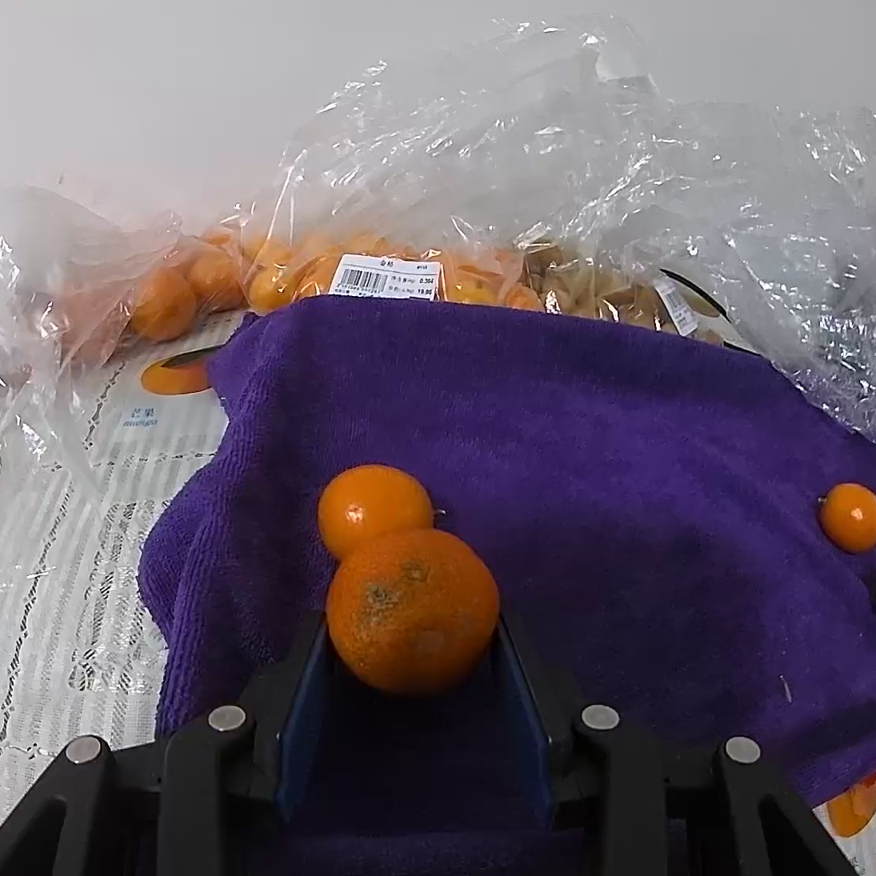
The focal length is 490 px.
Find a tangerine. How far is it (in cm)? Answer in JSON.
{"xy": [412, 603], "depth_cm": 10.2}
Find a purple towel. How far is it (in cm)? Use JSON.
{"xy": [634, 484], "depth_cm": 18.6}
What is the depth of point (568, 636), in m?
0.138
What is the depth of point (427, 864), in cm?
7.1
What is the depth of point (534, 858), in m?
0.072
